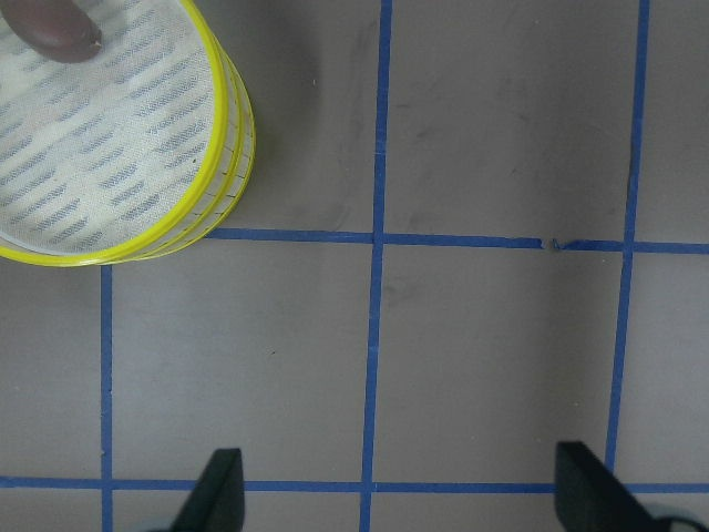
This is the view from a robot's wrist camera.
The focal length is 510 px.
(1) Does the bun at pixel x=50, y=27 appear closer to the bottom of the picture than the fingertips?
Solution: nope
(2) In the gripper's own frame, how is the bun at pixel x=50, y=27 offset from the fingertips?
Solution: 210 mm left, 196 mm up, 187 mm forward
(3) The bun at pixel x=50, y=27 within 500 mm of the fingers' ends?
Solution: yep
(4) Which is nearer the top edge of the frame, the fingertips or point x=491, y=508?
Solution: the fingertips
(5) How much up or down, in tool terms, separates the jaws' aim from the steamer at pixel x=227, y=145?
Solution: 124 mm up
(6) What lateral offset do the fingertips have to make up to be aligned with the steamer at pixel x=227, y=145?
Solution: 104 mm left
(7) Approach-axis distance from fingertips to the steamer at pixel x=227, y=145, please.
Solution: 212 mm
